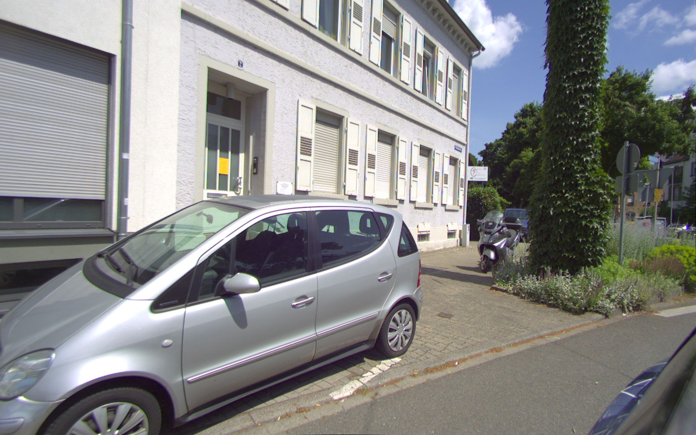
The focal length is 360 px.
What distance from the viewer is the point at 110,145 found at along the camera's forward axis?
5.08m

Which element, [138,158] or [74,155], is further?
[138,158]

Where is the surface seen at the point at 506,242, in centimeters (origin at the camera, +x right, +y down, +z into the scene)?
(401, 69, 884)

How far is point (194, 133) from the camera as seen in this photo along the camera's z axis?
5902 millimetres

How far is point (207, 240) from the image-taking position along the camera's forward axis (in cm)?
247

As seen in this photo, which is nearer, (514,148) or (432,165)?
(432,165)

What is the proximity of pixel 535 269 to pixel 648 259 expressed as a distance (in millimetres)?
2151

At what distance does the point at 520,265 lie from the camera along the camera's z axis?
24.4 feet

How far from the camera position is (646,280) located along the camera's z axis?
21.1ft

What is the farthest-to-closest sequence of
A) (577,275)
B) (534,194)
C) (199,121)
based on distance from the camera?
(534,194), (577,275), (199,121)

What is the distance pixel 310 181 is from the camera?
26.3 feet

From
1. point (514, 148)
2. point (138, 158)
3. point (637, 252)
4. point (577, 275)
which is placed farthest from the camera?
point (514, 148)

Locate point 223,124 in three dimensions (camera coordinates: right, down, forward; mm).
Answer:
(-2353, -1672, 7048)

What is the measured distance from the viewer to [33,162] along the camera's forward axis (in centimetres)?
448

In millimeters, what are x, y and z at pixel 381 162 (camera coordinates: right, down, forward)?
(1115, -1432, 10600)

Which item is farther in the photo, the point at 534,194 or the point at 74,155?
the point at 534,194

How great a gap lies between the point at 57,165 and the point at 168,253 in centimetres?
330

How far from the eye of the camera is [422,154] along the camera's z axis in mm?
12619

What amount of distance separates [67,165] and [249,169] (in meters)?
3.13

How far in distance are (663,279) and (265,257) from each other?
7.27m

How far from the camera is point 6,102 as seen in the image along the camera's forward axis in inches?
168

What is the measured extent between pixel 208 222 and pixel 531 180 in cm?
654

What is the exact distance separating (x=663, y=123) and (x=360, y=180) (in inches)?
863
